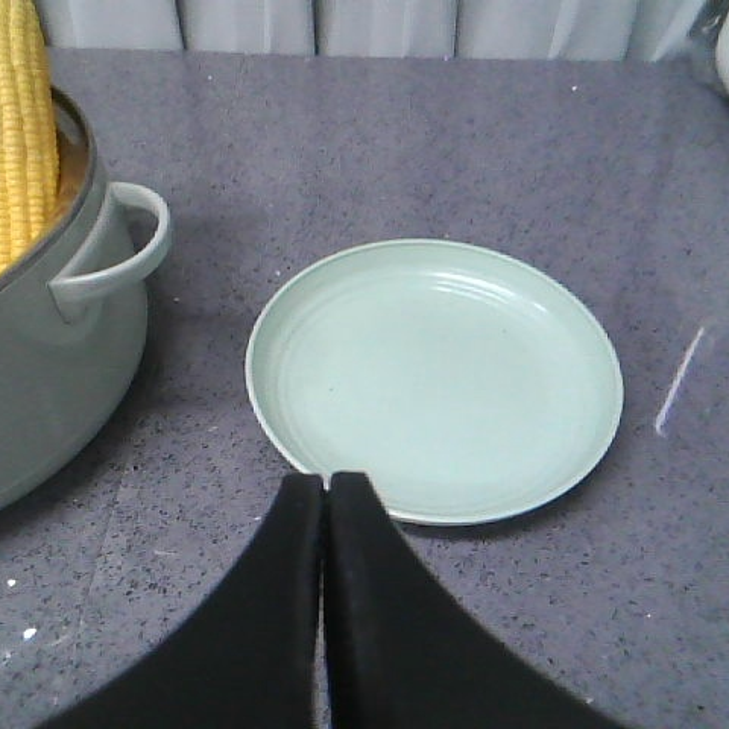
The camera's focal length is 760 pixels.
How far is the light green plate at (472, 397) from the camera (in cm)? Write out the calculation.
Real size ≈ 19.1 cm
Opposite edges: (274, 298), (597, 459)
Size in the image = √((597 − 274)² + (459 − 298)²) = 361 px
Distance = focal length × real size ÷ size in the image = 760 × 19.1 ÷ 361 = 40.2 cm
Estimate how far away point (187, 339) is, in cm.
44.7
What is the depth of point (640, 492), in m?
0.37
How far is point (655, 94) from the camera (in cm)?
63.8
